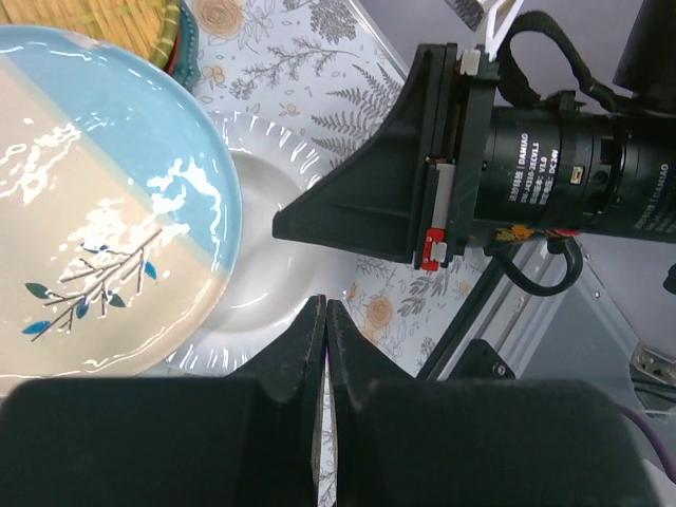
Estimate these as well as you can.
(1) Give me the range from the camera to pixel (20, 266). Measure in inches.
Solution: I'd estimate 8.7 inches.
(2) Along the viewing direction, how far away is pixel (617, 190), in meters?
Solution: 0.174 meters.
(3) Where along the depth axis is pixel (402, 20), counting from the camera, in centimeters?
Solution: 39.4 centimeters, roughly.
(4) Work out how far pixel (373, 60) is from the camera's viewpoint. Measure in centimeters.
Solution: Pixel (373, 60) sits about 39.5 centimeters away.
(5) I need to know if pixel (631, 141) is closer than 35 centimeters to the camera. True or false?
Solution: true
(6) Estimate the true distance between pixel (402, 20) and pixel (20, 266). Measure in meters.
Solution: Estimated: 0.374 meters.
